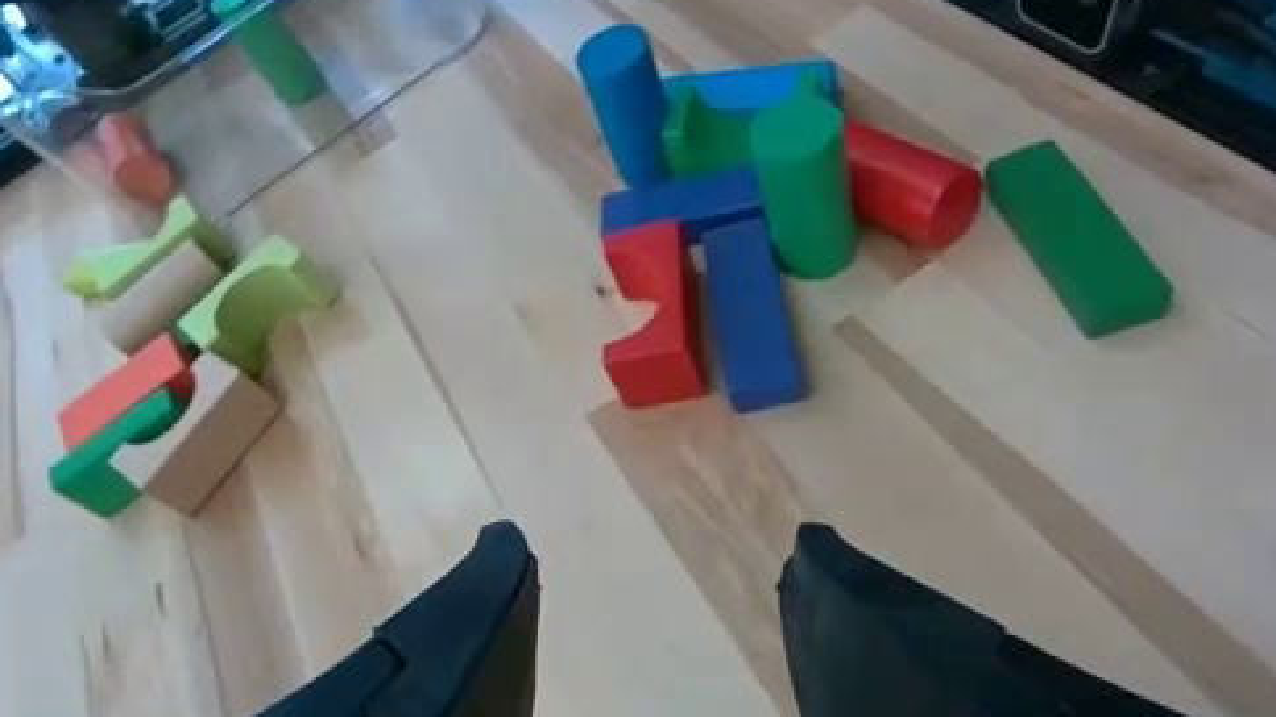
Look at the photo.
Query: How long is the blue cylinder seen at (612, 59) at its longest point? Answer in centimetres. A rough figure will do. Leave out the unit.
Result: 6
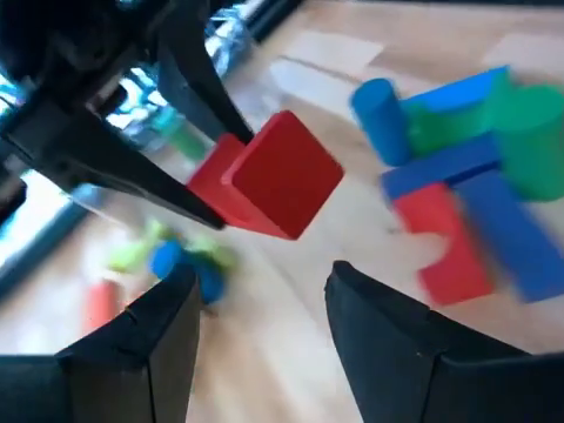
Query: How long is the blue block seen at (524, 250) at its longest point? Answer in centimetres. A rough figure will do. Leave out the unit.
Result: 7
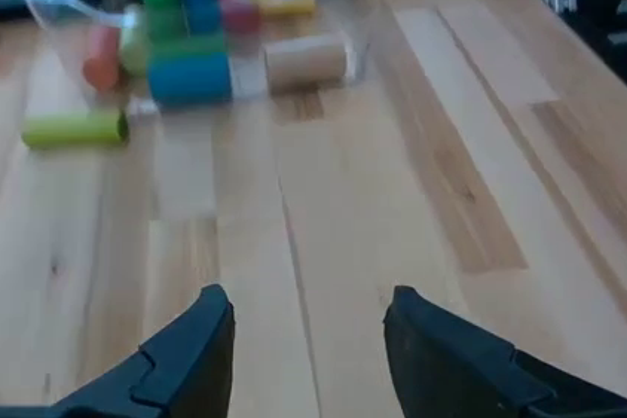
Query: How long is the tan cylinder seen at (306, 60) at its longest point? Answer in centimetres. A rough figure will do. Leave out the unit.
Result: 6
